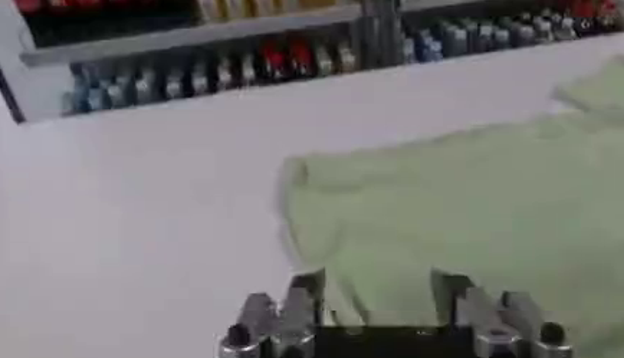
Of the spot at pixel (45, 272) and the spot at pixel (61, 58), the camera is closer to the spot at pixel (45, 272).
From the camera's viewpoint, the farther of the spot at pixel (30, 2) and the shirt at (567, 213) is the spot at pixel (30, 2).
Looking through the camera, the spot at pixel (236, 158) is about 19.5 inches away.
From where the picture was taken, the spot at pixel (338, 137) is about 19.9 inches away.
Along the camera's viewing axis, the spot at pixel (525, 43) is 54.9 inches out.
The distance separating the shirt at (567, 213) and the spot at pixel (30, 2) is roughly 51.5 inches.
